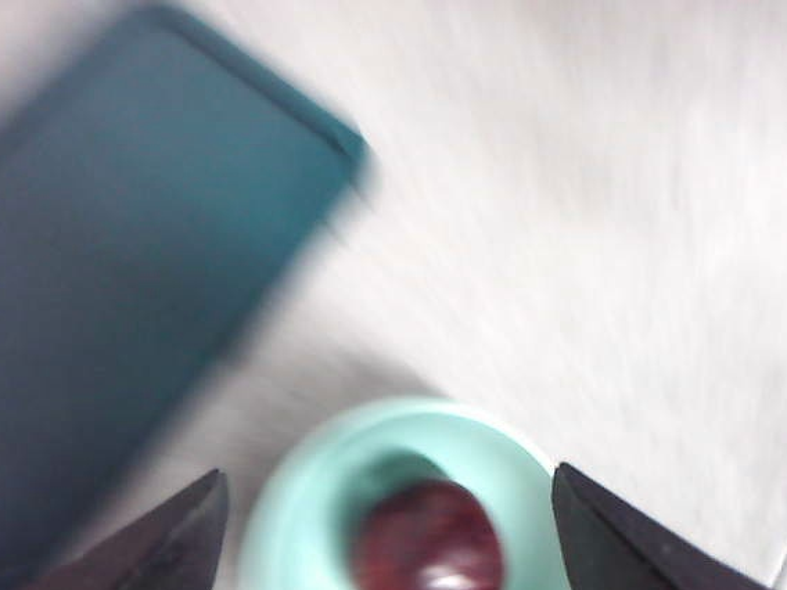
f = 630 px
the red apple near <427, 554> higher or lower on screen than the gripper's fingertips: Lower.
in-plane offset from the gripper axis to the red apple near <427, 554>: Right 1.1 cm, down 8.0 cm.
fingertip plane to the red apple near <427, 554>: 7.6 cm.
